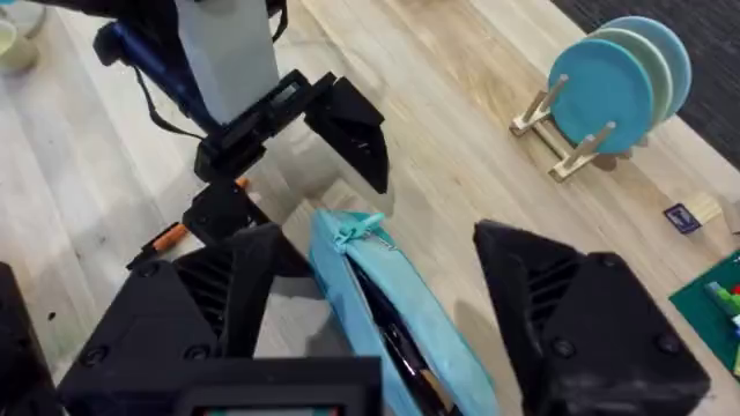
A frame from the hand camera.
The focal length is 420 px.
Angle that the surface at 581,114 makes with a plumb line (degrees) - 10 deg
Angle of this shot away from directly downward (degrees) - 21 deg
